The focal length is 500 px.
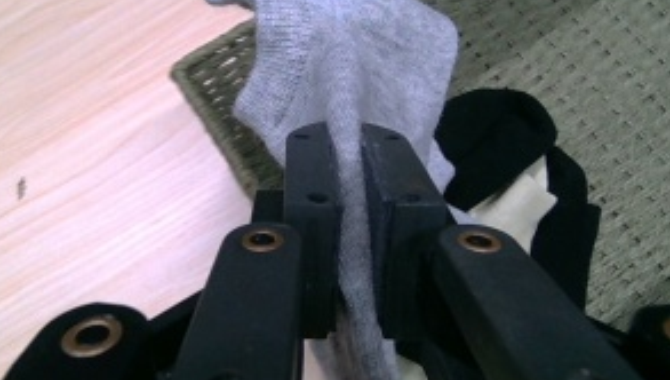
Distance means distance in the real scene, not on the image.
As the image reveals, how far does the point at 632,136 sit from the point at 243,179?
0.869 feet

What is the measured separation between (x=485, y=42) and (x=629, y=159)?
0.121 meters

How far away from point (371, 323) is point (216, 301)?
0.133 feet

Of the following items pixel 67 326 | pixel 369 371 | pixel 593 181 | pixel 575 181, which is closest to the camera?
pixel 67 326

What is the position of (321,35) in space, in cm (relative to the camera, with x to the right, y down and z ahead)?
(-0.4, -4.3, 13.6)

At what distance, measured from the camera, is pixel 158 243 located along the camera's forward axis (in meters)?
0.321

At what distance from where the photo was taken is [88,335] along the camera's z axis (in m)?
0.061

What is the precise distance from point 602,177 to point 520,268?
0.957 ft

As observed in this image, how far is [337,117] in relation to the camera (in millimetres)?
122

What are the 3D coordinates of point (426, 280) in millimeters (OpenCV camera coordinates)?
(15, 15, 85)

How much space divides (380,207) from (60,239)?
304mm

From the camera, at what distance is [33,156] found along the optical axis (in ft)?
1.113

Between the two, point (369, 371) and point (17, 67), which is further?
point (17, 67)

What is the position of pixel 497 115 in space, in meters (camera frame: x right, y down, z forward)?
(0.104, -0.048, 0.324)

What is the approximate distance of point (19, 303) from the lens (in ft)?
1.021

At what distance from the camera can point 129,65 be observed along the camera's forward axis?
35.8 cm

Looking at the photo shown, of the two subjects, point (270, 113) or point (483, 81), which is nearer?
point (270, 113)

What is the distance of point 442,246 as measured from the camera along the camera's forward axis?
0.252 ft

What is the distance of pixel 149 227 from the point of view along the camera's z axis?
12.75 inches

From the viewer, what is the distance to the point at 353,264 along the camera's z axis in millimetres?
98

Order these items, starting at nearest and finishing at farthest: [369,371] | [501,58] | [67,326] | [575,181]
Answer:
1. [67,326]
2. [369,371]
3. [575,181]
4. [501,58]

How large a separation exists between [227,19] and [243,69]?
0.135 metres

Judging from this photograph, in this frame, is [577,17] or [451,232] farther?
[577,17]
